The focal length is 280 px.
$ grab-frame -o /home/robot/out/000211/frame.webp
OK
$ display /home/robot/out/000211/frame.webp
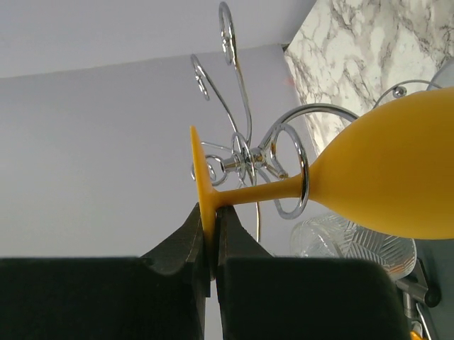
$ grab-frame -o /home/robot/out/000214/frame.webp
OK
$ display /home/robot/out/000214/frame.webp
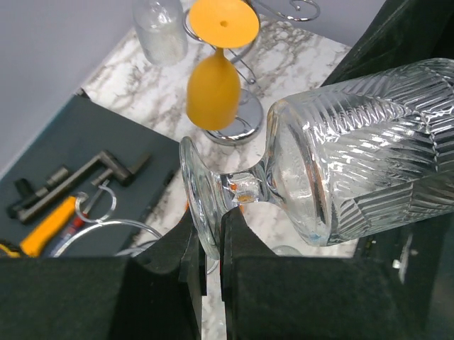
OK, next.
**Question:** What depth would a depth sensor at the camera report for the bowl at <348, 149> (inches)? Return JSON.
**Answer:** {"answer_in": 3.8}

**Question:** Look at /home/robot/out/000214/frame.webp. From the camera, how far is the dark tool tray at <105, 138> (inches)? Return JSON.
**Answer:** {"answer_in": 22.5}

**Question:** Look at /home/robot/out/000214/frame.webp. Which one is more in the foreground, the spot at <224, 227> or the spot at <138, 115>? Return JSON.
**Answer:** {"answer": "spot at <224, 227>"}

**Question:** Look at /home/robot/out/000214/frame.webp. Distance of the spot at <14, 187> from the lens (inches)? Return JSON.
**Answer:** {"answer_in": 20.9}

